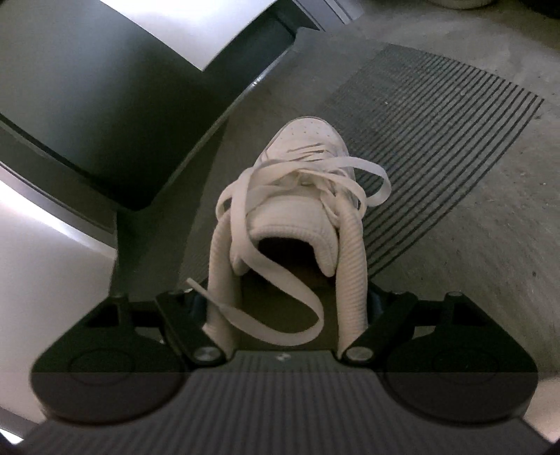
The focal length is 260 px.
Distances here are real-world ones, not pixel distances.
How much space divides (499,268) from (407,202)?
10.4cm

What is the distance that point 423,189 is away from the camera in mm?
208

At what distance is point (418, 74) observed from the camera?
10.46 inches

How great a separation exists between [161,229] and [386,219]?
2.185ft

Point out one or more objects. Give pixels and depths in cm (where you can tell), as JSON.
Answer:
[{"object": "ribbed mat", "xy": [438, 116], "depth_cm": 22.4}, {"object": "white sneaker", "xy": [305, 168]}]

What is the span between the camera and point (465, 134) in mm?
193

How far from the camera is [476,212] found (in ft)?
0.539

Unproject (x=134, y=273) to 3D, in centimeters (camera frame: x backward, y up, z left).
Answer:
(-74.1, -15.9, 49.6)

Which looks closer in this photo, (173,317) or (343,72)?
(173,317)

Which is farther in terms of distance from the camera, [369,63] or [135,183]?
[135,183]

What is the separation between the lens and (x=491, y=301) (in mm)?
131

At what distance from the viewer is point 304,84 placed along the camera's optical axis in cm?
47.3

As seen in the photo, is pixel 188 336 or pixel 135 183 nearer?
pixel 188 336

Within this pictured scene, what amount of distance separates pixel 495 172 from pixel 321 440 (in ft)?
0.735

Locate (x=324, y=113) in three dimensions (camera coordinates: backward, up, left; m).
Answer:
(-0.371, 0.168, -0.058)

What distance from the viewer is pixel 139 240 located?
2.644 feet

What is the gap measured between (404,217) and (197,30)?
56.3 centimetres

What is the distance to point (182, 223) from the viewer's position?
594mm
